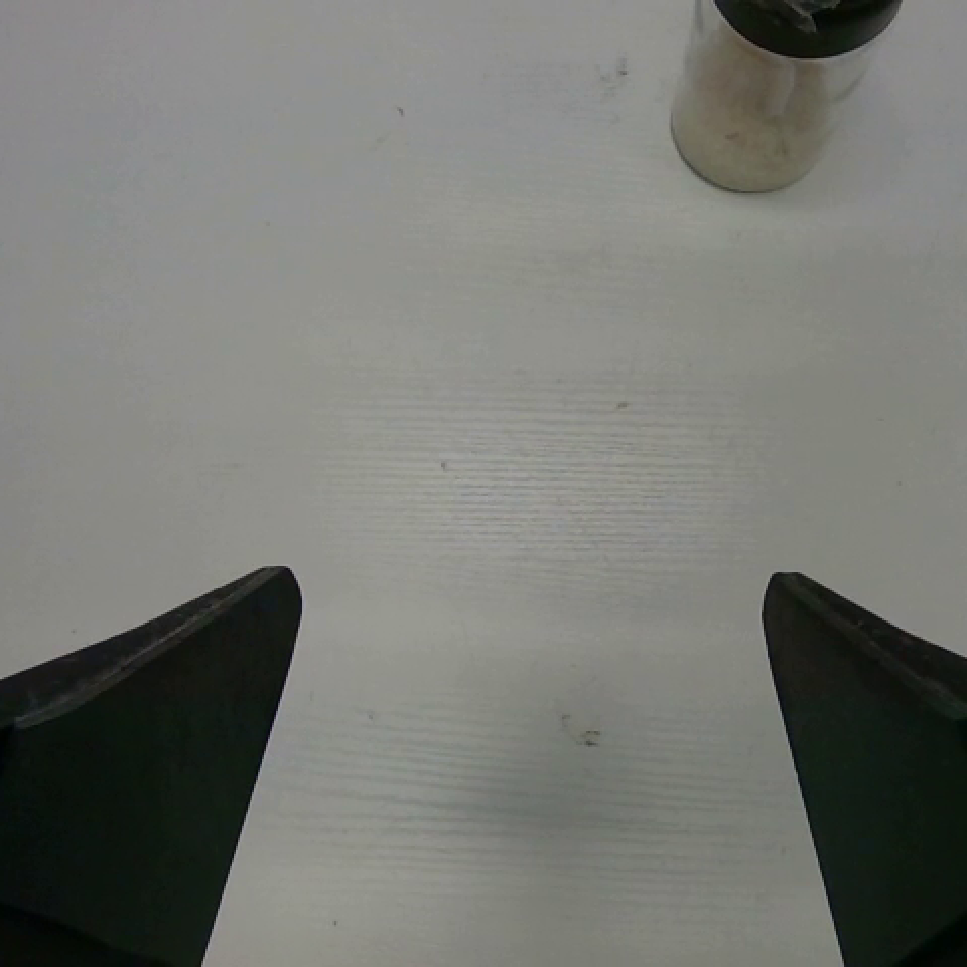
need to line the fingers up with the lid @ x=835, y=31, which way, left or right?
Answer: right
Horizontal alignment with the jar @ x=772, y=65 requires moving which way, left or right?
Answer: right
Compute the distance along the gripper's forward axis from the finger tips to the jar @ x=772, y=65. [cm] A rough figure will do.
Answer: 18 cm
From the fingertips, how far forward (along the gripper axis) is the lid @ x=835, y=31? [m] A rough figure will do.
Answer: 0.17 m
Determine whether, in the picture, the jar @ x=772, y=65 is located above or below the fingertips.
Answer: above
